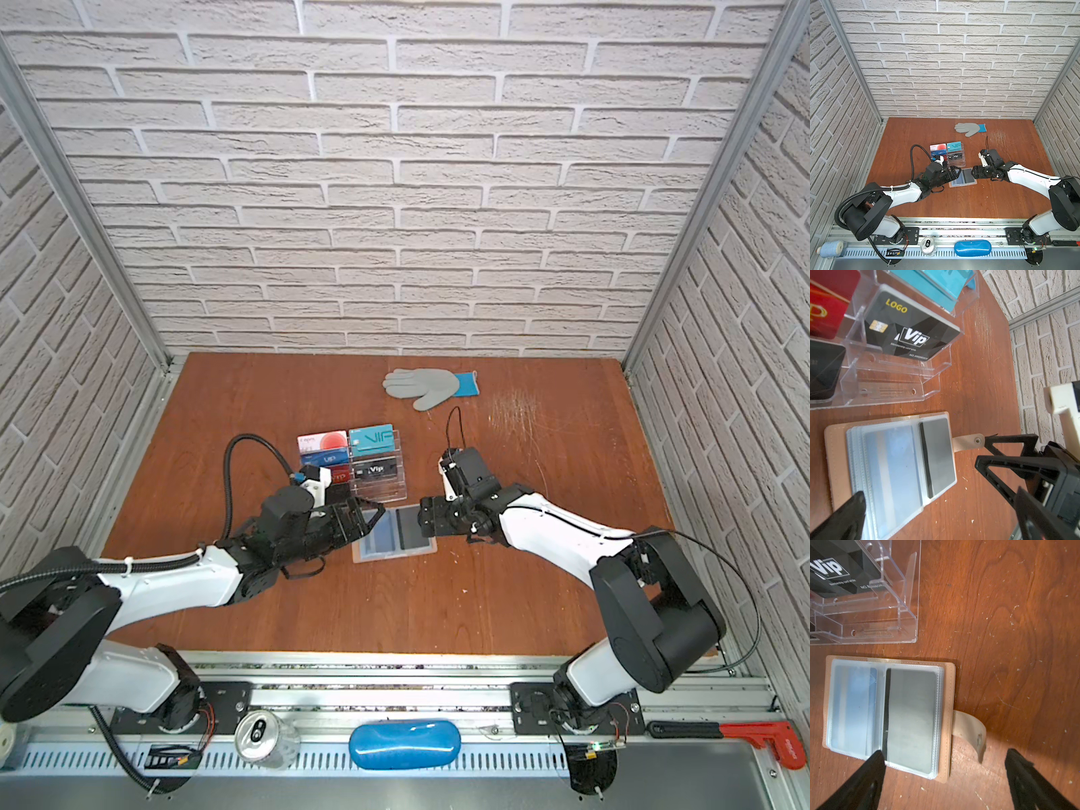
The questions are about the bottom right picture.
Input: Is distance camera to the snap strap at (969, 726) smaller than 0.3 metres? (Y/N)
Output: Y
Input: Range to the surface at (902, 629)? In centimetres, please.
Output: 15.6 centimetres from the camera.
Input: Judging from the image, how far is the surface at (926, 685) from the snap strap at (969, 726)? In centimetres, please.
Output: Roughly 5.2 centimetres in a straight line.
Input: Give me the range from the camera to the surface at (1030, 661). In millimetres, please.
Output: Somewhere near 126 millimetres.
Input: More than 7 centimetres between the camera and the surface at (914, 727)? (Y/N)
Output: Y
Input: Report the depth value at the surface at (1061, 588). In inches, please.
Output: It's roughly 4.7 inches from the lens.
